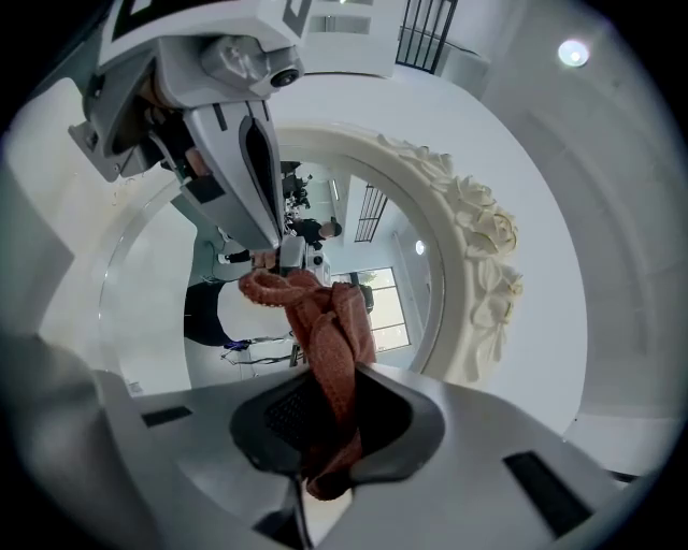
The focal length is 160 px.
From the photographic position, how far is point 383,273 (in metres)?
6.713

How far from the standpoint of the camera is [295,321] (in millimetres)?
95

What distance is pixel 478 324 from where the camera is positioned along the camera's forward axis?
106 mm

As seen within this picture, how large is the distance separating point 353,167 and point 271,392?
0.275 meters

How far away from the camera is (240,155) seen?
66mm

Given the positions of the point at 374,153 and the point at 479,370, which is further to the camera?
the point at 374,153

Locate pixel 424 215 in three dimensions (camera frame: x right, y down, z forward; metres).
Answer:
(0.094, -0.075, 0.174)

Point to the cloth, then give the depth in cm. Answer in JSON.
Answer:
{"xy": [328, 344], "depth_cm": 8.8}

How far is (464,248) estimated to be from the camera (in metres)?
0.132

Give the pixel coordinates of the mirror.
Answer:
[387, 279]

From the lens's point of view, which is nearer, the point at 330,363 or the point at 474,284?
the point at 330,363

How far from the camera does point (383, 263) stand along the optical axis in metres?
6.669

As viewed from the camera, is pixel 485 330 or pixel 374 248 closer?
pixel 485 330

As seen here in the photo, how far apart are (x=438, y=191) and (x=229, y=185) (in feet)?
0.629

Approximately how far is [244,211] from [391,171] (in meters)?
0.186

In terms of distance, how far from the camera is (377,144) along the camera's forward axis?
0.179 metres

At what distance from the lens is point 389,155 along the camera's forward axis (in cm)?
17.5

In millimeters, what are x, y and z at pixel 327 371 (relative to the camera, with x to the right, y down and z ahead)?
(-10, 51, 82)

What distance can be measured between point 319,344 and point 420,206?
0.603ft
